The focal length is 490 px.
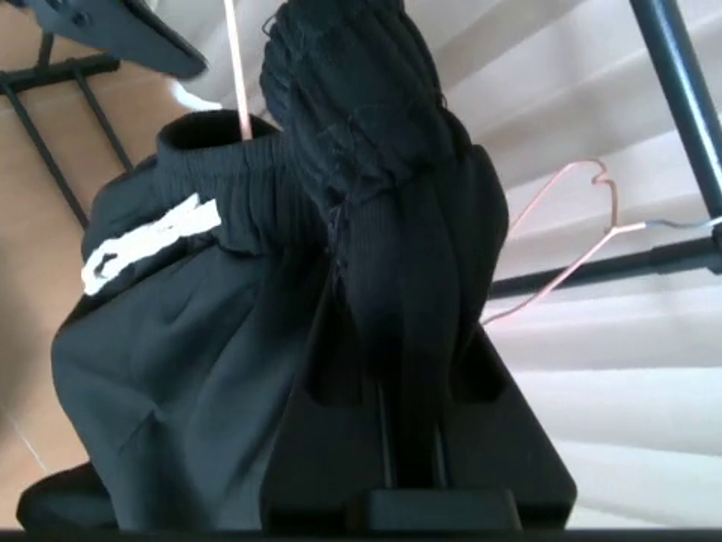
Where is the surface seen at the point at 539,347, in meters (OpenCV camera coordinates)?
(0.369, 0.158, 1.013)

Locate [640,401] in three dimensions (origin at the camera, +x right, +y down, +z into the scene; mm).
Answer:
(513, 240, 898)

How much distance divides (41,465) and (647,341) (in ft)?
4.03

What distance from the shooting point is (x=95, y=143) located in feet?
3.77

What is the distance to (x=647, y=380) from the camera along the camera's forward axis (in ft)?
2.85

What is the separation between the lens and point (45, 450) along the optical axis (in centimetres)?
102.6

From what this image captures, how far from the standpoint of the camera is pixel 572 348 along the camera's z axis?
952mm

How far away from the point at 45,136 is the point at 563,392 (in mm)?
1280

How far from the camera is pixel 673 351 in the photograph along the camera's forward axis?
806 millimetres

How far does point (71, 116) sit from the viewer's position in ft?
3.68

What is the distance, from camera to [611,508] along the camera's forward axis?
1.07m

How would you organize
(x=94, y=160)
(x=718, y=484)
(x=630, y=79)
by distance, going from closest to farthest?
(x=630, y=79), (x=718, y=484), (x=94, y=160)

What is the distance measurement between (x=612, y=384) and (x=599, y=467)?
0.24 meters

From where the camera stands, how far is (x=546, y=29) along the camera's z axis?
2.227 ft

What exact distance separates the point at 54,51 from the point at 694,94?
1294 mm

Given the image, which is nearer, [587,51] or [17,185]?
[587,51]

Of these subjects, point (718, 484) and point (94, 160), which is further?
point (94, 160)

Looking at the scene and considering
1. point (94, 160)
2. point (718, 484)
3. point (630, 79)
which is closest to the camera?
point (630, 79)

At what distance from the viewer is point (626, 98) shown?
2.154 feet

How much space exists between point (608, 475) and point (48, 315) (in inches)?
50.05

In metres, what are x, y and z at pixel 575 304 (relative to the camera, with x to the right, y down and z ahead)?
(0.393, 0.063, 0.899)

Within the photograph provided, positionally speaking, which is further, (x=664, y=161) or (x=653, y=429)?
(x=653, y=429)

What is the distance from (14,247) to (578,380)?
1232 mm
